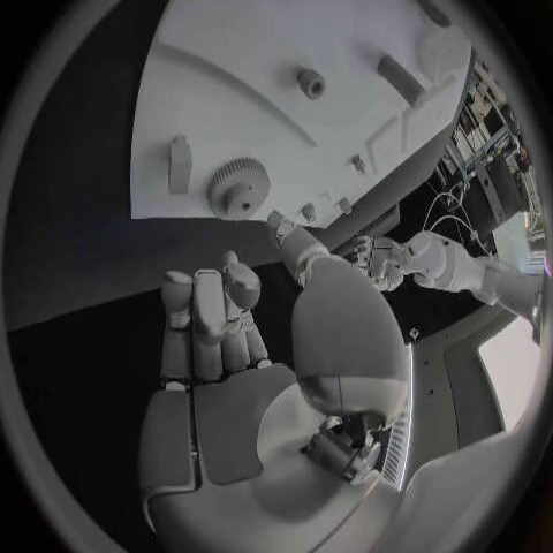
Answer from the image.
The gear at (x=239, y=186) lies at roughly 12.4 cm from the camera.
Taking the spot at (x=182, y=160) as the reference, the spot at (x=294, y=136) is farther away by 4.9 cm.
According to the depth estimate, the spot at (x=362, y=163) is 17.0 cm from the camera.
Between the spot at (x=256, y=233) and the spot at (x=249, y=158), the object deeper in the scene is the spot at (x=256, y=233).
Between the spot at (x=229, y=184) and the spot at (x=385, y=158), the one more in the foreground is the spot at (x=229, y=184).
